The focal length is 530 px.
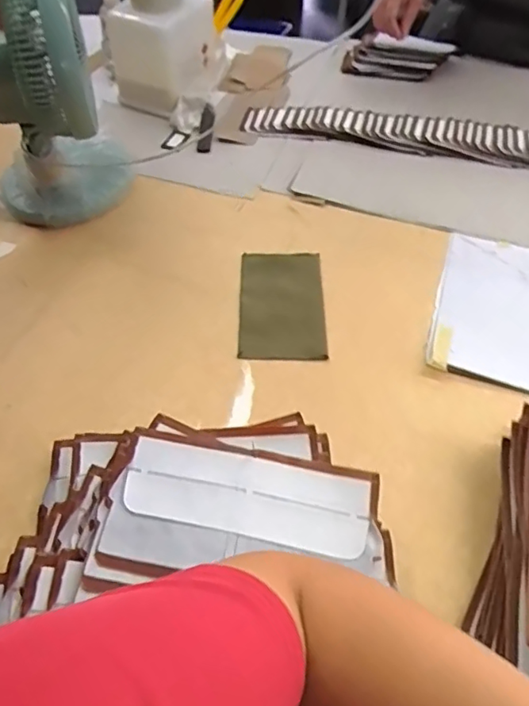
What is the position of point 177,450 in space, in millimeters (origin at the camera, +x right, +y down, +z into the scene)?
(-82, 91, 497)

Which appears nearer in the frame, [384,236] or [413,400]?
[413,400]

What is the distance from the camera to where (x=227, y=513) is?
471 millimetres

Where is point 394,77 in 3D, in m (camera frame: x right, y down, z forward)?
(0.250, -0.533, 1.032)

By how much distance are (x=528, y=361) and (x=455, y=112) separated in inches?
21.15

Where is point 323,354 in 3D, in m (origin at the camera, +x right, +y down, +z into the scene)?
(0.070, 0.001, 0.651)

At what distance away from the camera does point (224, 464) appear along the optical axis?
490mm

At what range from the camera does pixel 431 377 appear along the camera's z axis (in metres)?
0.63

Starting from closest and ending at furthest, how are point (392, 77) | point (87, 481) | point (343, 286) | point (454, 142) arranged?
1. point (87, 481)
2. point (343, 286)
3. point (454, 142)
4. point (392, 77)

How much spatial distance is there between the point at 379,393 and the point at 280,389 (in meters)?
0.11

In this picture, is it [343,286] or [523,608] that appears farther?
[343,286]

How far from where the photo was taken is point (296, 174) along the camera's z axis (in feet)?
2.79

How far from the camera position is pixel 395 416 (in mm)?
608

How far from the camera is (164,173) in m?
0.79

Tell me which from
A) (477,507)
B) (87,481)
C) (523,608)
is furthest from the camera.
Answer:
(477,507)

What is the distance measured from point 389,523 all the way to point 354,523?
68 millimetres

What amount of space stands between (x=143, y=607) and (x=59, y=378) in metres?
0.45

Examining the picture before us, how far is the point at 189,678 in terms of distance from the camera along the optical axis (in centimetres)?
22.2

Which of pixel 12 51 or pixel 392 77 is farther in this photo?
pixel 392 77

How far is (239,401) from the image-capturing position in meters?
0.61

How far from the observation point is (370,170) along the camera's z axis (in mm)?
864

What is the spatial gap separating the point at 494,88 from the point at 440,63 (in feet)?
0.38
